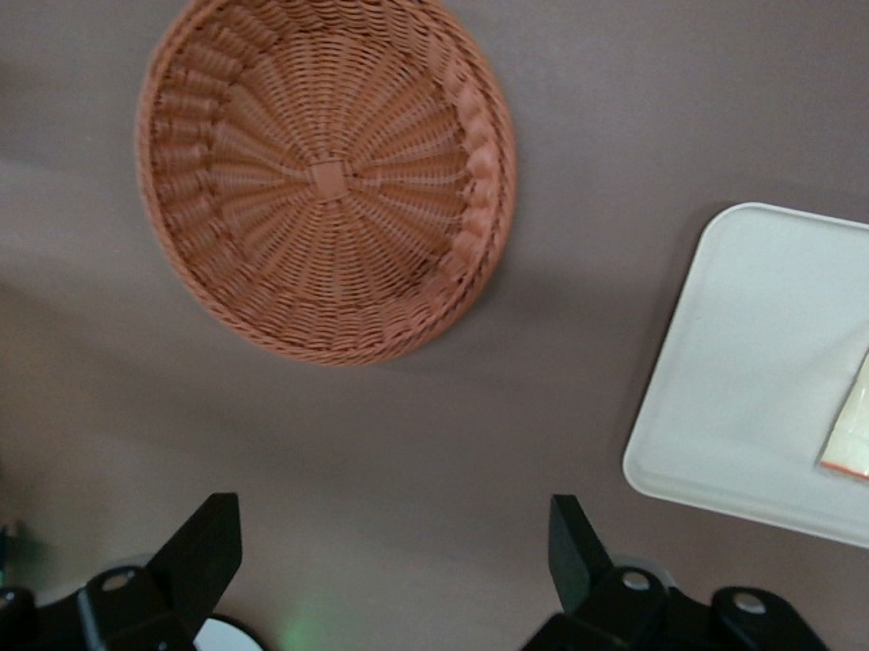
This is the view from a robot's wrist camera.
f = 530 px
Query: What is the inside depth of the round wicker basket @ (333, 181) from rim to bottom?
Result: roughly 0.047 m
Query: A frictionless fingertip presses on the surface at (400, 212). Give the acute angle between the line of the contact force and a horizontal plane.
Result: roughly 89 deg
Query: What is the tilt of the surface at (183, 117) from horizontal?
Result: roughly 59 deg
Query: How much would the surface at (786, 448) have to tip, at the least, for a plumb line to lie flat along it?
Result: roughly 90 deg
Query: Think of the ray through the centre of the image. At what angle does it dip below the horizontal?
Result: roughly 71 deg
